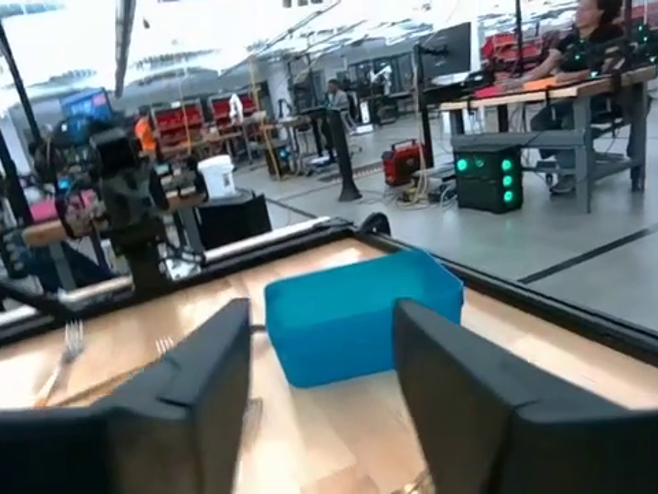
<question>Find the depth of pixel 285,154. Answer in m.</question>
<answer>5.508 m.</answer>
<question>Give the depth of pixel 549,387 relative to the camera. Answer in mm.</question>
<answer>68 mm.</answer>
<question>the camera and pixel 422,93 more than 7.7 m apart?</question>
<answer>No.</answer>
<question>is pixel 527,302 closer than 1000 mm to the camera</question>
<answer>Yes.</answer>
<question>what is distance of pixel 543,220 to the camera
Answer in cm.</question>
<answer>327.3 cm.</answer>
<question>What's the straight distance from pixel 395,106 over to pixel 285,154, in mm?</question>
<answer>1417 mm.</answer>
